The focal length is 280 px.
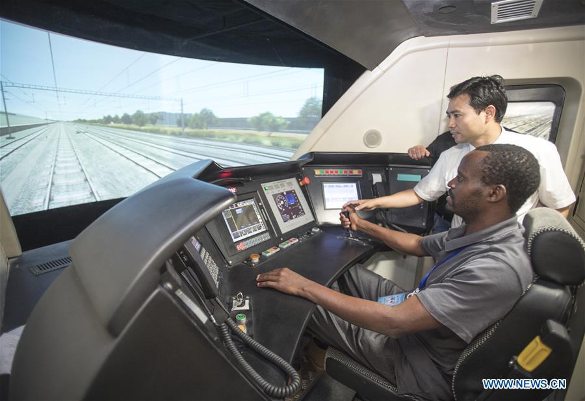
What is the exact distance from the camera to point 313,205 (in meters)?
2.06

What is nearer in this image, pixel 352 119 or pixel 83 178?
pixel 83 178

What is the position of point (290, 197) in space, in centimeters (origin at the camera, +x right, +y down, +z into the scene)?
(-2, -2, 193)

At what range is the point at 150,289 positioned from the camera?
460 mm

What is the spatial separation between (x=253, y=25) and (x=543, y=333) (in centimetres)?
274

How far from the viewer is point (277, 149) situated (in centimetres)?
285

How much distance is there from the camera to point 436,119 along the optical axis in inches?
92.3

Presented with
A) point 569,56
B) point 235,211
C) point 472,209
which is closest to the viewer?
point 472,209

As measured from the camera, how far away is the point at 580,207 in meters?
1.80

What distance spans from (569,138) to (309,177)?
197cm

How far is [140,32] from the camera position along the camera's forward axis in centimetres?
209

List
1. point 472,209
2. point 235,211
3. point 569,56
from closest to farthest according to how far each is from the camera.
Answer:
1. point 472,209
2. point 235,211
3. point 569,56

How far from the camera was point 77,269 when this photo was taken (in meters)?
0.56

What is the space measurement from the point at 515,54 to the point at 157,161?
9.82 ft

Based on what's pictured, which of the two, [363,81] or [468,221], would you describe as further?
[363,81]

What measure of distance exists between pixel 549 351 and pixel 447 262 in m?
0.40

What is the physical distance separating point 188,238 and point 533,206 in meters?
2.02

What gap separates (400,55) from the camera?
2.35 metres

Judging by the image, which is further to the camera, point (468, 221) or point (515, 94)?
point (515, 94)

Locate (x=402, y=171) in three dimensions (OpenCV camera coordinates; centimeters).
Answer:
(89, -24, 228)

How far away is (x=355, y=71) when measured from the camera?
8.67ft

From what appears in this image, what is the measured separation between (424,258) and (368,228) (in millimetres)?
923

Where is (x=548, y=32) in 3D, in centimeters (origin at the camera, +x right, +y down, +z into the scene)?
(183, -120, 201)
